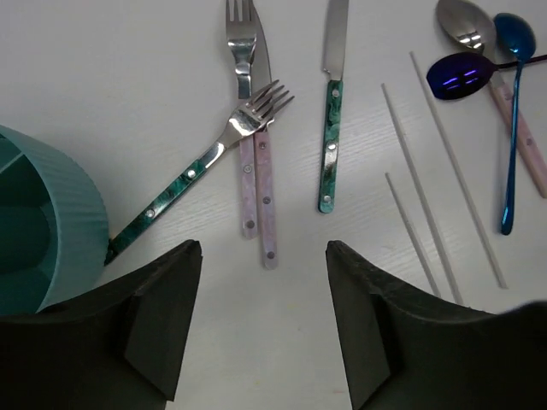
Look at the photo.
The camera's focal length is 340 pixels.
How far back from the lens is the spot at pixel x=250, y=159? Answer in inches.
It's about 10.9 inches away.
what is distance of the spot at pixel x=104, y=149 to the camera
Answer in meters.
It's roughly 0.270 meters from the lens.
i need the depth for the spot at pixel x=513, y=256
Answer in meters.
0.302 meters.
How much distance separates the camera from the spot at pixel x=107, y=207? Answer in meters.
I'd say 0.270 meters.
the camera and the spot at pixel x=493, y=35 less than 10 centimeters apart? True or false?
false
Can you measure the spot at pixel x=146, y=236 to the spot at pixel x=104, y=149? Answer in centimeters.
My estimate is 7.9 centimeters.
